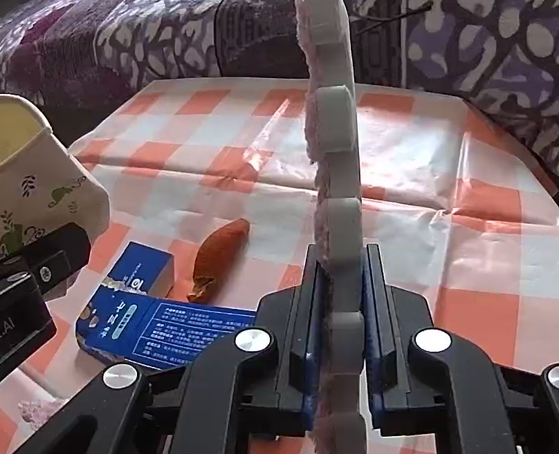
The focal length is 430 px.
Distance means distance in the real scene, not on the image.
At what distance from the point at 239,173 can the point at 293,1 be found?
0.243 metres

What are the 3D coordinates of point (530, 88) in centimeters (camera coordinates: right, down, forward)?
(26.1, -13.8, 37.1)

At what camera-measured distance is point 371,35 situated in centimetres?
43.7

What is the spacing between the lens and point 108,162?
46.9cm

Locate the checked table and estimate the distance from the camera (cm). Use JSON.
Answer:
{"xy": [484, 229], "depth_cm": 29.1}

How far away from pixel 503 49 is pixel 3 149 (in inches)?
17.30

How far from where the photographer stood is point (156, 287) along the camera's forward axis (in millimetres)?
324

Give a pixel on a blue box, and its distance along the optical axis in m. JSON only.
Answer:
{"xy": [152, 311], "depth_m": 0.284}

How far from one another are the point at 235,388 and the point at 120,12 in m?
0.767

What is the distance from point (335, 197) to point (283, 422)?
0.051 m

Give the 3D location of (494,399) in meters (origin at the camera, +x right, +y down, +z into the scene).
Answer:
(0.033, 0.030, 0.060)

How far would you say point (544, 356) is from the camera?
0.708ft

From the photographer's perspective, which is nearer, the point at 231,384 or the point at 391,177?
the point at 231,384

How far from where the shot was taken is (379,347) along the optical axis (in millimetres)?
78

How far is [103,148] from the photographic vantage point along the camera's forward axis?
0.492 m

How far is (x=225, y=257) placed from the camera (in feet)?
1.075

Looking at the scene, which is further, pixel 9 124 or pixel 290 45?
pixel 290 45

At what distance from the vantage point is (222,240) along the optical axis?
12.98 inches

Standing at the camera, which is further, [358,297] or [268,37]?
[268,37]

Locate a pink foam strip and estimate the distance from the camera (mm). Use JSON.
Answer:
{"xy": [335, 229], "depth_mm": 97}
